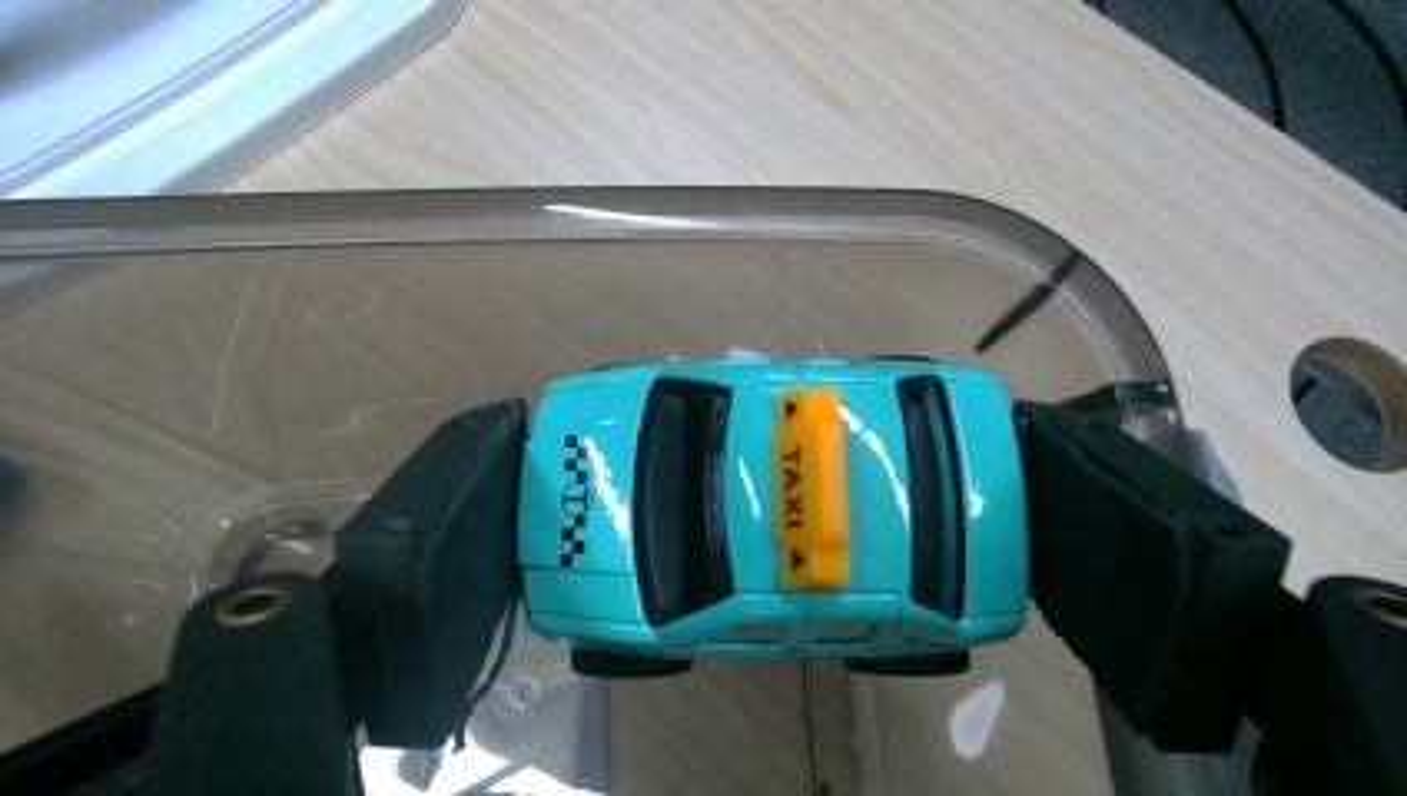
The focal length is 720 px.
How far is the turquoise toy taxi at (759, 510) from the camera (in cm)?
8.2
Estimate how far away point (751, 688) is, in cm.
21.1
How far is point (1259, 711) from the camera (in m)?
0.065
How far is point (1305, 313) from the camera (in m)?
0.262
